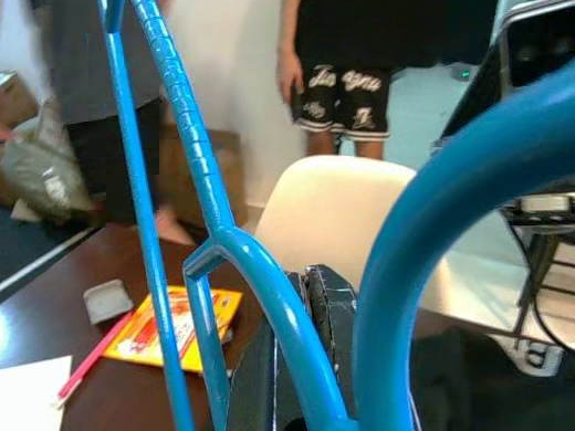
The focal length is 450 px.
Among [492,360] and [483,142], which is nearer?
[483,142]

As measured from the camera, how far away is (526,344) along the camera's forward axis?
1.466ft

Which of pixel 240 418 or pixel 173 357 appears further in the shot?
pixel 173 357

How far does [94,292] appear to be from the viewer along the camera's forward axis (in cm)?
61.1

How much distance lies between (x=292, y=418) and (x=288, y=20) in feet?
4.54

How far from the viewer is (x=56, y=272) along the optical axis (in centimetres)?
66.9

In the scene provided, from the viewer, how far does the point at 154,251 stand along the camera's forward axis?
15.7 cm

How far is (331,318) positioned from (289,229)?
677mm

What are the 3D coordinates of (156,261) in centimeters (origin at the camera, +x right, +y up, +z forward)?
(-4.6, -1.6, 15.6)

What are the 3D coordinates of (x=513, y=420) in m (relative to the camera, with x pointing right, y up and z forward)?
(0.194, -0.176, 0.385)

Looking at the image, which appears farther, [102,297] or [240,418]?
[102,297]

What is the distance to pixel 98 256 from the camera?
2.283 feet

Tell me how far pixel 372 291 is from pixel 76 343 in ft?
1.93

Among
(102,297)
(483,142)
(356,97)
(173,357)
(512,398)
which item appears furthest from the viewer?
(356,97)

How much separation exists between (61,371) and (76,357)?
24 mm

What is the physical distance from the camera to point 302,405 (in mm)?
63

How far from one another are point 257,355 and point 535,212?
0.594ft

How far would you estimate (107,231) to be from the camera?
2.471ft

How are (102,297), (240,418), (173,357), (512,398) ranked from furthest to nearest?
(102,297)
(512,398)
(173,357)
(240,418)

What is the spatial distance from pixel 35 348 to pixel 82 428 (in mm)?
151

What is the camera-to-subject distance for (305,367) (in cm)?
6.2

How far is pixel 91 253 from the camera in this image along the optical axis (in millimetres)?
704

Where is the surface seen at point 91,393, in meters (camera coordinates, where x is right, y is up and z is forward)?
(-0.219, -0.199, 0.481)
